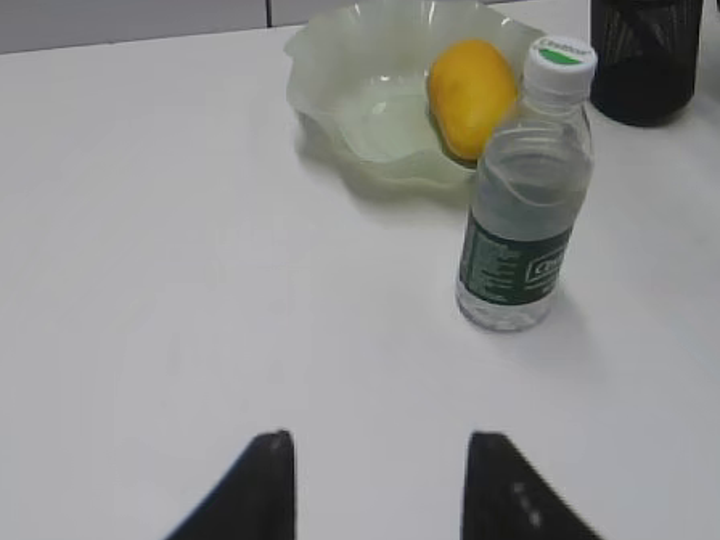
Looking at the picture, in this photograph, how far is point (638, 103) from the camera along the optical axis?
1.983ft

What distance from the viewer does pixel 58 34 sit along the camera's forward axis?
65.4 centimetres

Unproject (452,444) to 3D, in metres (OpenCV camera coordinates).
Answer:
(0.048, 0.090, 0.408)

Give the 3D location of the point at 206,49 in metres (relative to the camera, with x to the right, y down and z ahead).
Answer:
(-0.129, -0.186, 0.670)

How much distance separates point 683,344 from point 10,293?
1.300ft

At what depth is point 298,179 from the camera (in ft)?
1.821

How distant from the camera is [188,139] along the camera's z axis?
58.2 cm

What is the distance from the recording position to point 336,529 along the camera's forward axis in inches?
14.68

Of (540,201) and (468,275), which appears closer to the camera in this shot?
(540,201)

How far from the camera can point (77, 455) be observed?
1.297 feet

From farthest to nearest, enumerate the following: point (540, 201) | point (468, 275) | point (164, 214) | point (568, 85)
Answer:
point (164, 214), point (468, 275), point (540, 201), point (568, 85)

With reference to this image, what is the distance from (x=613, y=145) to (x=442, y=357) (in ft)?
0.825

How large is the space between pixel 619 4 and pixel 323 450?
0.392 metres

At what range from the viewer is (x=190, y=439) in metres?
0.405

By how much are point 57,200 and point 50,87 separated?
139 mm

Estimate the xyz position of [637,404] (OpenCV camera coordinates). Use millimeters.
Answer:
(151, 73, 431)

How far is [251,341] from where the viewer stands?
0.451m

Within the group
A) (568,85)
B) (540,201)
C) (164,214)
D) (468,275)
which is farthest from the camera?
(164,214)

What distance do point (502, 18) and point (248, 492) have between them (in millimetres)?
583

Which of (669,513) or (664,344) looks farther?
(664,344)

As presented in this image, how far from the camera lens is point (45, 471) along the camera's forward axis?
38.9 centimetres

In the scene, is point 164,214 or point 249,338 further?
point 164,214

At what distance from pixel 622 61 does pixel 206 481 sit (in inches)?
16.92
